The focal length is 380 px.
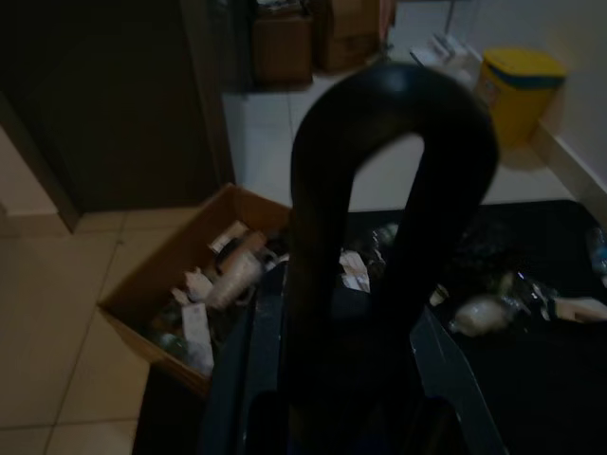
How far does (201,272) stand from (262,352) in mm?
946

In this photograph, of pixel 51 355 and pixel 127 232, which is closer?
pixel 51 355

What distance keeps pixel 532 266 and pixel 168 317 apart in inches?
37.45

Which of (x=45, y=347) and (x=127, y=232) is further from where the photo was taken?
(x=127, y=232)

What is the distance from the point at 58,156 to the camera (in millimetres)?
1001

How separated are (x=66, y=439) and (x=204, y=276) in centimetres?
43.9

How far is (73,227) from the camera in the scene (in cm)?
116.6

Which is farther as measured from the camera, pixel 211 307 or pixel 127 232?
pixel 127 232

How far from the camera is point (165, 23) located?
813 millimetres

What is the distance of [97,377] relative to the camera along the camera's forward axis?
0.853m

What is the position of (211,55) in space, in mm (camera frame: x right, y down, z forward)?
(-231, -432, 941)

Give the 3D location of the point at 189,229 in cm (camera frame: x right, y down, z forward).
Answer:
(-28.2, 0.4, 92.6)

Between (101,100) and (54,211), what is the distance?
387 mm

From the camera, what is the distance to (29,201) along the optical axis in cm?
101.2

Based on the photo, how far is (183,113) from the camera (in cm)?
94.8

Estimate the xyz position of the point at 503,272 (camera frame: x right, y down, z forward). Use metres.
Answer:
(0.489, 0.109, 0.929)

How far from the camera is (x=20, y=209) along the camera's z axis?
1037 millimetres

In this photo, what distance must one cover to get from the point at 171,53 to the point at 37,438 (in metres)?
0.879

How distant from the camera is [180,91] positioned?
91.0 cm

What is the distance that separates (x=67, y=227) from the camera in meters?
1.127

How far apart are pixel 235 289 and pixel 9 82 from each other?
2.312 feet
